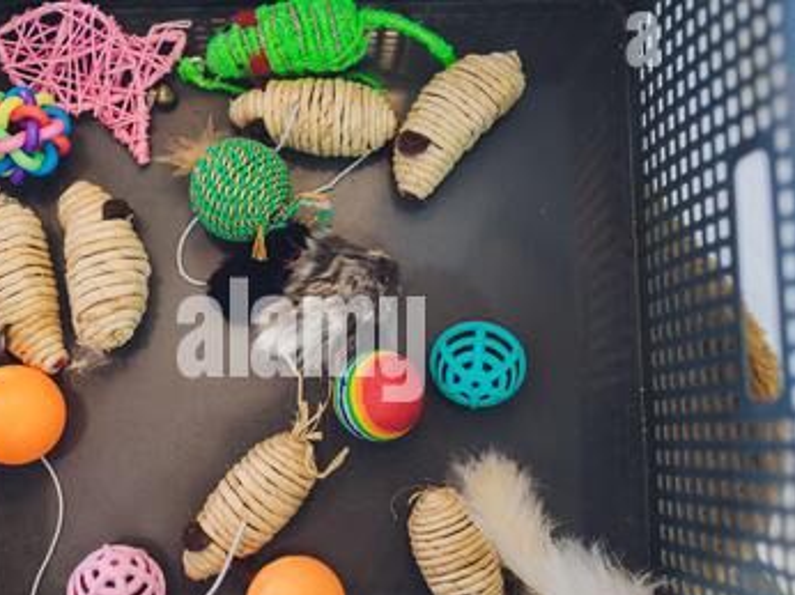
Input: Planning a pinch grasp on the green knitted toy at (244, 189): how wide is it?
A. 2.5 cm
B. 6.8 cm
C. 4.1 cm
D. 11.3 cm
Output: C.
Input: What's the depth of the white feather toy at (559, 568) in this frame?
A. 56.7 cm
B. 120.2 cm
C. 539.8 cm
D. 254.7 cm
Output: A.
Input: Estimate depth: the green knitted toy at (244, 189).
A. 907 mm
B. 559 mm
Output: B.
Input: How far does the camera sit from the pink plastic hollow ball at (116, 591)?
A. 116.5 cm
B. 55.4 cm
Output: B.
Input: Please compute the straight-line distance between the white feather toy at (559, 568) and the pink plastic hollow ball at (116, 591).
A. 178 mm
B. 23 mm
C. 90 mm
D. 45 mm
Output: A.
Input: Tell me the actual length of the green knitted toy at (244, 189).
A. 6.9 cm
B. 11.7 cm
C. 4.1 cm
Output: A.
